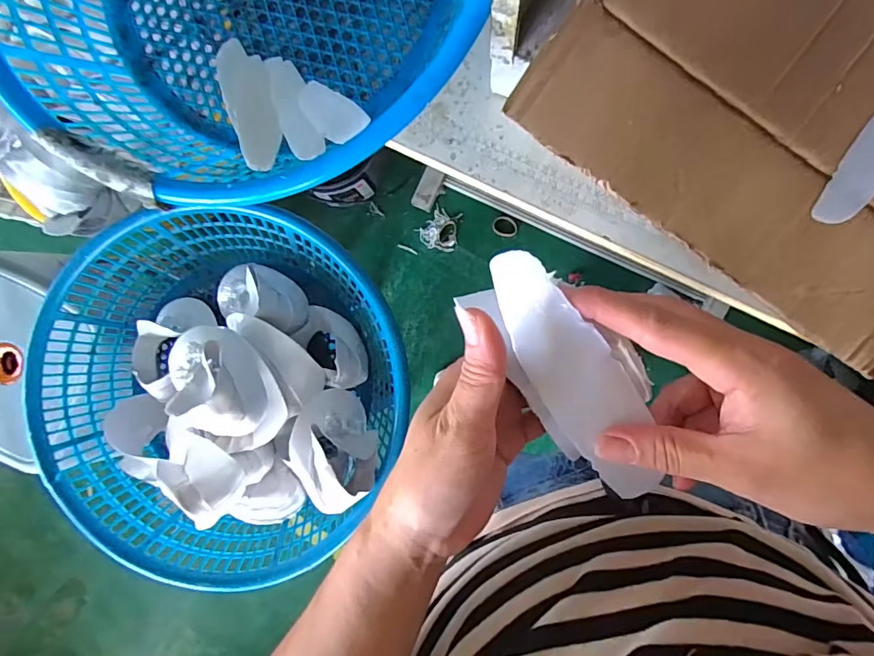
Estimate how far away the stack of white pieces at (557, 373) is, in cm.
24.1
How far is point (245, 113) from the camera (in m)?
0.497
